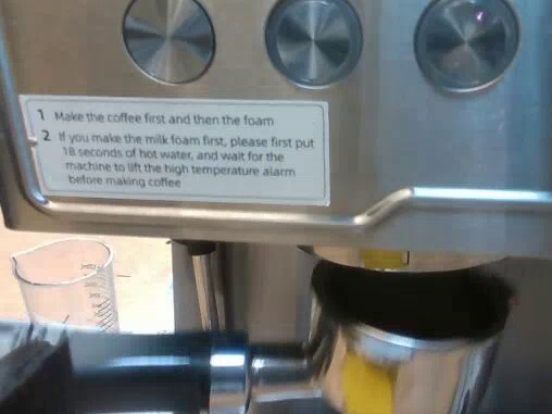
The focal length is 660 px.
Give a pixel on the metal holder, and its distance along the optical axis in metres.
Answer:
[415, 371], 0.197 metres

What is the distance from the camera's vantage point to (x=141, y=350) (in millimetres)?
215

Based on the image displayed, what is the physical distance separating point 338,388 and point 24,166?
11.6cm

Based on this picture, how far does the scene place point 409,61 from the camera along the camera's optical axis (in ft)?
0.450

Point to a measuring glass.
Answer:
(62,284)

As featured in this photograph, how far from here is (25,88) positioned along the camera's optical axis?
0.155 m

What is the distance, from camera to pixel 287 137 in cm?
14.9

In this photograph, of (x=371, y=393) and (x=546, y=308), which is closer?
(x=371, y=393)

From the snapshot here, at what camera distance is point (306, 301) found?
29.1 cm

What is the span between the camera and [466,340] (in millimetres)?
195

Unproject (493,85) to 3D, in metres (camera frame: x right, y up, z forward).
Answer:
(0.045, 0.025, 0.136)

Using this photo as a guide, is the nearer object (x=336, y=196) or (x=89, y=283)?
(x=336, y=196)

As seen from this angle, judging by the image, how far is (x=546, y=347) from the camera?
281 millimetres

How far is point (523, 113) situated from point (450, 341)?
0.082 m

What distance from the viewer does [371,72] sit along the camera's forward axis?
0.139m

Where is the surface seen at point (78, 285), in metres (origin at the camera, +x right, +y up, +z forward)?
(-0.106, -0.042, 0.364)

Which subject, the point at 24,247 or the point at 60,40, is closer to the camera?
the point at 60,40

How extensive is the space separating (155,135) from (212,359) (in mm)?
90

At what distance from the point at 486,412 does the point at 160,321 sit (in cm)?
28.2

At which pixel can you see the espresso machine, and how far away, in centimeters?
(469, 198), 14.8 centimeters
